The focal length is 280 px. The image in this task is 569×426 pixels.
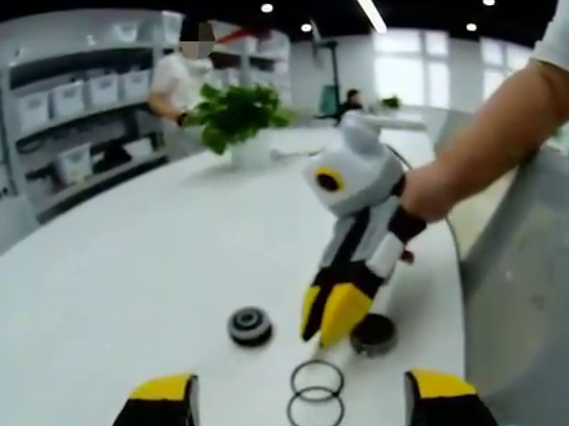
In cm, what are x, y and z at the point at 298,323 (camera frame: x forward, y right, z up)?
(25.8, 1.4, -10.9)

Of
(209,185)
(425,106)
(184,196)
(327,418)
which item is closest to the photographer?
(327,418)

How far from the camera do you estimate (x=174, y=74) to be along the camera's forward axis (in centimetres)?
142.7

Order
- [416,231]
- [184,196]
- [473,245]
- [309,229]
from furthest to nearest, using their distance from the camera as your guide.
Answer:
[184,196] > [309,229] > [473,245] > [416,231]

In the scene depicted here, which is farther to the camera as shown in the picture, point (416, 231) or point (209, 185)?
point (209, 185)

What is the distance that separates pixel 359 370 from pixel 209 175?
81.3cm

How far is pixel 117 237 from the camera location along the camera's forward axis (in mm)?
512

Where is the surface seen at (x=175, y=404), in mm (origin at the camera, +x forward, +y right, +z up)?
(71, -38, -63)

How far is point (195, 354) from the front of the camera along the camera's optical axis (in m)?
0.228

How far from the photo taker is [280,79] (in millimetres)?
4373

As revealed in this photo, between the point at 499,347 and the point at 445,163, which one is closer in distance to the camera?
the point at 499,347

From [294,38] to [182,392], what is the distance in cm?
604.5

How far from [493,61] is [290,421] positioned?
586.4 centimetres

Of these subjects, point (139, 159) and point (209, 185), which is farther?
point (139, 159)

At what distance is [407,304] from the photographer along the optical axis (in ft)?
0.861

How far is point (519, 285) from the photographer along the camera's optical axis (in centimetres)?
19.4

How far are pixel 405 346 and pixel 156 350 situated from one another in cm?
24.4

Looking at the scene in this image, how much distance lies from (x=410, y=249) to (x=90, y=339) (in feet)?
1.452

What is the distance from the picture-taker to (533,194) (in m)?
0.211

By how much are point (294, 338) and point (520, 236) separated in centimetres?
27.0

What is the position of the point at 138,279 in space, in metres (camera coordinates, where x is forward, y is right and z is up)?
(0.360, -0.218, -0.091)

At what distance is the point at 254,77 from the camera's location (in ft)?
12.461

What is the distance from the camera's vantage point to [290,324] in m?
0.258
